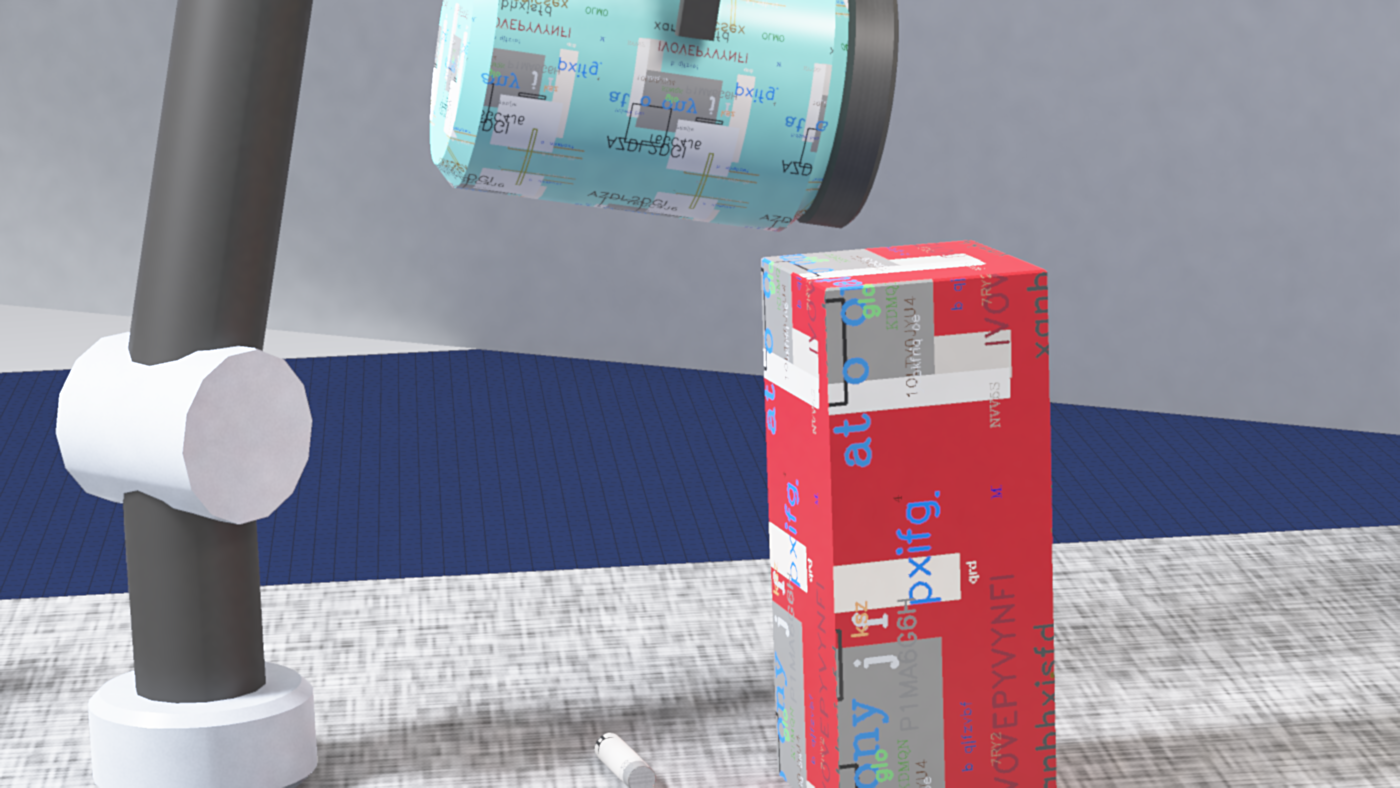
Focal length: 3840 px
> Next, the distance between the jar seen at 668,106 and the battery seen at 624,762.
0.4 m
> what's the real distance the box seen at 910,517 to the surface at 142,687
0.3 m
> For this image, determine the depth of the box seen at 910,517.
1.3 m
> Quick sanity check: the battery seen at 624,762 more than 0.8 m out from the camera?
yes
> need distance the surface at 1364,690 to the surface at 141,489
0.5 m
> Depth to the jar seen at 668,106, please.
1.1 m
